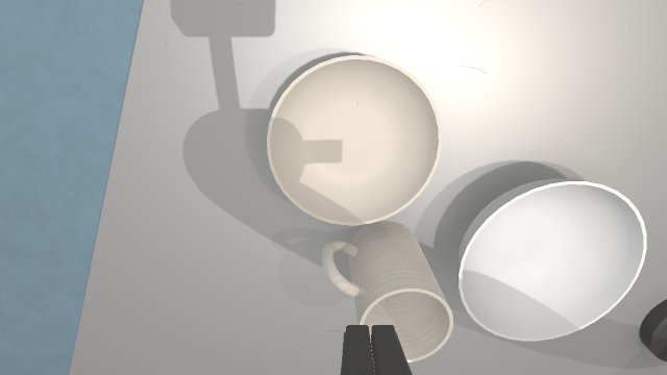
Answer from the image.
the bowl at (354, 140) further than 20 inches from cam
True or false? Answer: false
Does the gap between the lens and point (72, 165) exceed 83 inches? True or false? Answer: false
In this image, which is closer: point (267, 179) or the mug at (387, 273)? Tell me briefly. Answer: Pretty sure it's the mug at (387, 273).
